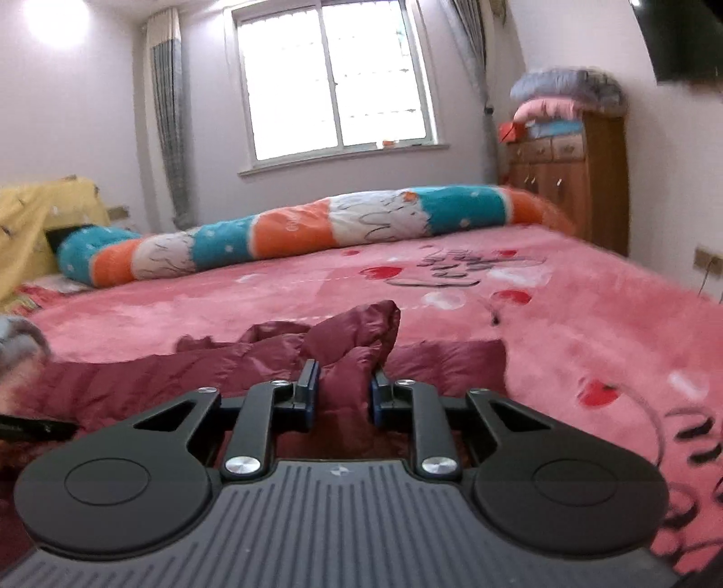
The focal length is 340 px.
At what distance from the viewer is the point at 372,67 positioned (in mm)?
2115

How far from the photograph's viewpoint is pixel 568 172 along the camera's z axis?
1.360m

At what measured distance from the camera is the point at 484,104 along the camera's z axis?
6.474ft

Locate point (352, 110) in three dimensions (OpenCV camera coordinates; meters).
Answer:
(-0.059, -1.433, 2.217)

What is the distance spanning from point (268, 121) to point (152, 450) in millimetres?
2642

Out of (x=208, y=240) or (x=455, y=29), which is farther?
(x=455, y=29)

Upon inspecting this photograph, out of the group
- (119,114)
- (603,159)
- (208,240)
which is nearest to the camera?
(208,240)

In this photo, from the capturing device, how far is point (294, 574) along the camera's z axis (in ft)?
0.119

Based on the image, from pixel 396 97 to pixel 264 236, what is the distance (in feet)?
6.609

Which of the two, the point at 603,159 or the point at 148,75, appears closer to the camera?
the point at 603,159

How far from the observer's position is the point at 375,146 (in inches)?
88.71

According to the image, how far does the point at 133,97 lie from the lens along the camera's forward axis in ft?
5.892

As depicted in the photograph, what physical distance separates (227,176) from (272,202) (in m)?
0.415

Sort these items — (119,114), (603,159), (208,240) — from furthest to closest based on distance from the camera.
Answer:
1. (119,114)
2. (603,159)
3. (208,240)

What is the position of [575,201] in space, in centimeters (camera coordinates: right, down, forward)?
(108.0, -50.2, 137.3)

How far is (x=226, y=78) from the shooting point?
6.559 feet

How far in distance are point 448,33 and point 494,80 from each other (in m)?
0.518

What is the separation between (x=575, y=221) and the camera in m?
1.406

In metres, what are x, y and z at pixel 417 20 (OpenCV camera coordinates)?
(0.436, -2.124, 1.837)

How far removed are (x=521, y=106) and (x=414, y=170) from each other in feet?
3.100

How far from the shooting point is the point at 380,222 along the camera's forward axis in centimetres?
84.6

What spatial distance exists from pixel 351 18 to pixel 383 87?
714 mm

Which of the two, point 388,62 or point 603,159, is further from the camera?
point 388,62
